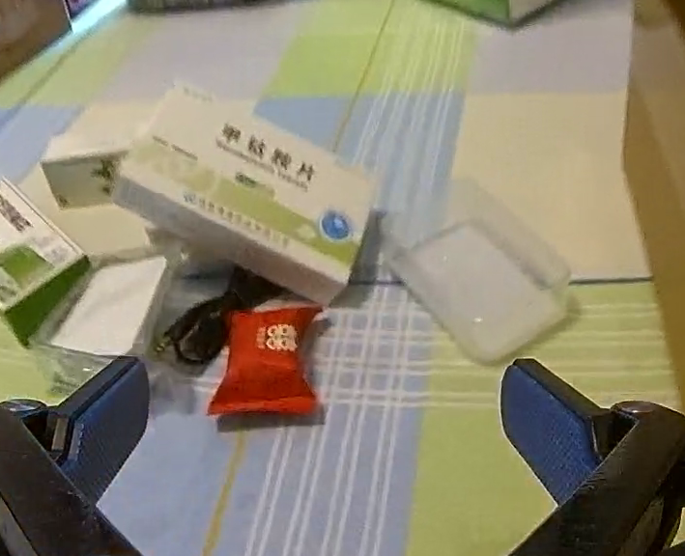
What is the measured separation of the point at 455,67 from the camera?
1.655 feet

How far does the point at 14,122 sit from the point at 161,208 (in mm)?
281

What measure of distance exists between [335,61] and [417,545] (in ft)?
1.252

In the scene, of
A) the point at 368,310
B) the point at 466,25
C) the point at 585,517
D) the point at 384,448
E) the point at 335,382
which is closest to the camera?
the point at 585,517

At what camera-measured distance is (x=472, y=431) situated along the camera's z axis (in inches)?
11.71

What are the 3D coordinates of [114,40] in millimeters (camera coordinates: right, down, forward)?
(-209, -215, 616)

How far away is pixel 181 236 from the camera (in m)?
0.347

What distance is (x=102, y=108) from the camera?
0.530 m

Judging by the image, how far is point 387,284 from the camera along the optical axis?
366 mm

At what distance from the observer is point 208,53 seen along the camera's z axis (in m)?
0.572

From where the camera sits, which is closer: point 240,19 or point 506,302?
point 506,302

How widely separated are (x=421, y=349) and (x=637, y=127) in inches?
6.36

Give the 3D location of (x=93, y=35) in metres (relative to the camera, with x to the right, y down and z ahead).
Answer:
(-0.235, -0.226, 0.630)

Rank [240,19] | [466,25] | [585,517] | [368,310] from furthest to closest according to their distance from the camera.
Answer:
[240,19] → [466,25] → [368,310] → [585,517]

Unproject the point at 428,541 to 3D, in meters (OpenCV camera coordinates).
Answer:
(0.033, 0.101, 0.263)

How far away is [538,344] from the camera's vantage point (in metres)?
0.326

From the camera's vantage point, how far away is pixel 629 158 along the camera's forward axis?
378 millimetres

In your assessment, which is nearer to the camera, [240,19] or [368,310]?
[368,310]

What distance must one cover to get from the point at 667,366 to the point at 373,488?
0.462ft

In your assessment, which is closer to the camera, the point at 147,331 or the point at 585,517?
the point at 585,517

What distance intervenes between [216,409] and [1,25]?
457 millimetres

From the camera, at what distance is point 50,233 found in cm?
38.0

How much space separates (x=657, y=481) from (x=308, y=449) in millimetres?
234
